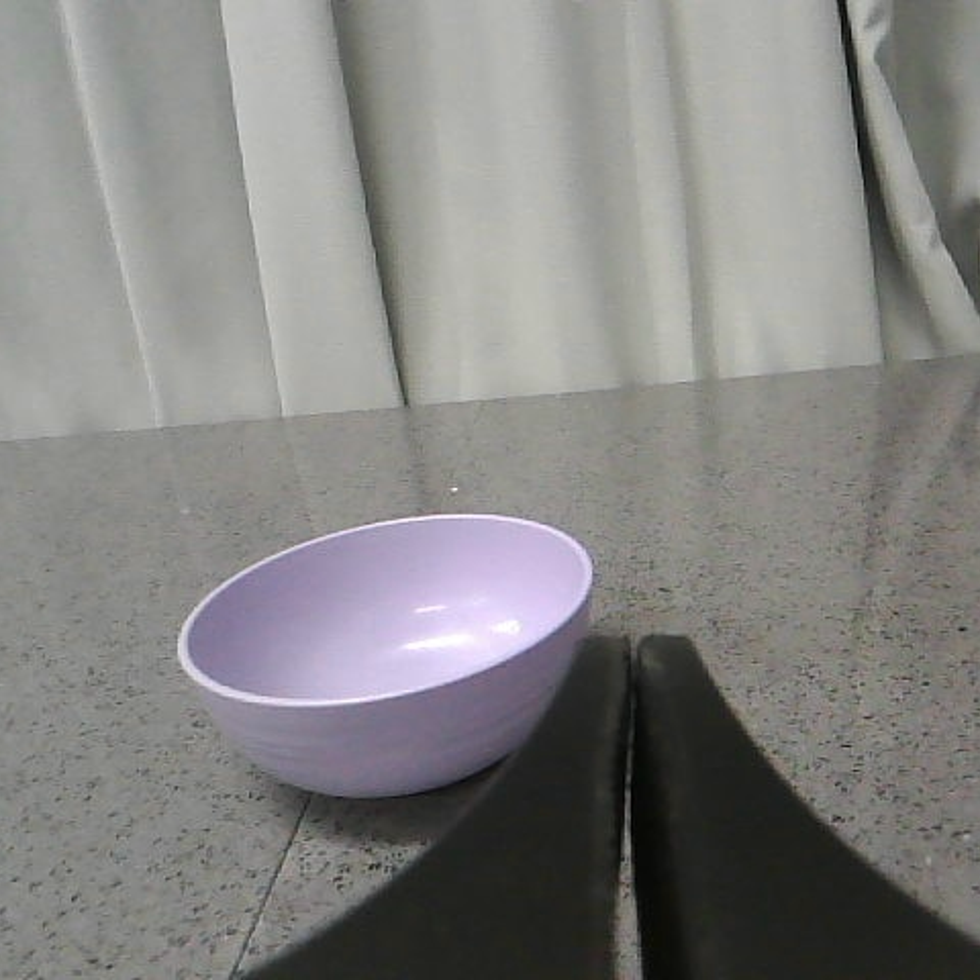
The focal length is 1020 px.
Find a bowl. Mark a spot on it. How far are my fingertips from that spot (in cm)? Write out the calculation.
Where the fingertips would meet: at (634, 715), depth: about 12.0 cm
Bowl: at (388, 644), depth: about 38.7 cm
Ahead = object depth - fingertip depth = 38.7 - 12.0 = 26.7 cm
Right of the fingertips: about -9.3 cm
Down from the fingertips: about 3.9 cm
Distance = sqrt(ahead^2 + right^2 + down^2) = sqrt(26.7^2 + (-9.3)^2 + 3.9^2) = 28.5 cm
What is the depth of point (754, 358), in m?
0.812
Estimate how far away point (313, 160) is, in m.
0.734
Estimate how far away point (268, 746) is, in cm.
29.4
